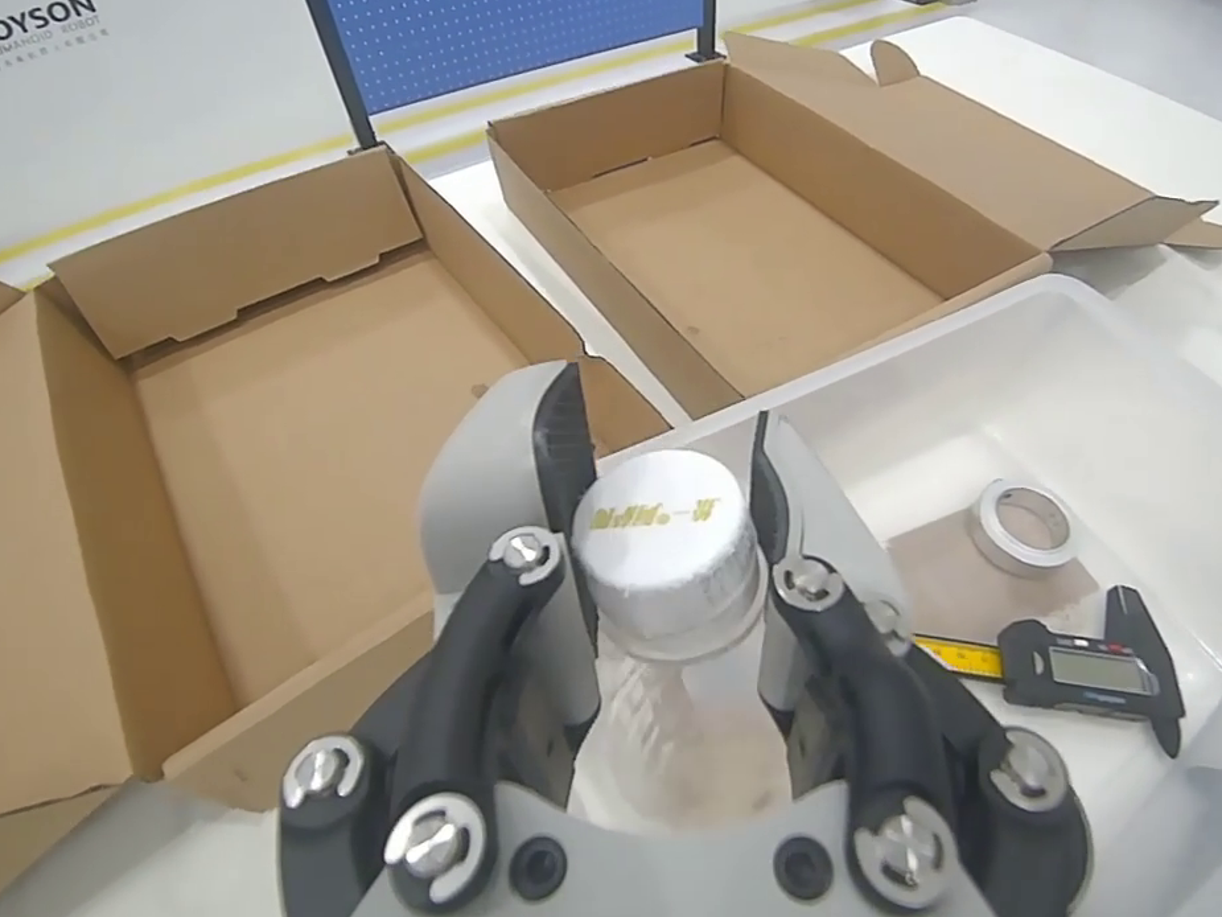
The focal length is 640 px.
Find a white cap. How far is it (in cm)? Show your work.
Location: (662, 537)
Opposite edges: (641, 456), (695, 658)
Size in pixels = sqrt((695 - 641)^2 + (658 - 456)^2) = 209 px
Real size ≈ 3.9 cm
Depth = focal length * real size / size in pixels = 640 * 3.9 / 209 = 11.9 cm
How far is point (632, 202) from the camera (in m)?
0.495
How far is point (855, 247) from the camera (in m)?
0.458
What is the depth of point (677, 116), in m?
0.525
